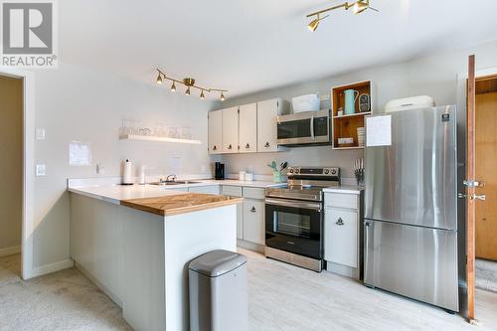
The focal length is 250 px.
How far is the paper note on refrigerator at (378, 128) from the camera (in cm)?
243.9
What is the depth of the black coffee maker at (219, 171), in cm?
450.0
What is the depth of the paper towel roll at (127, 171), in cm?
335.4
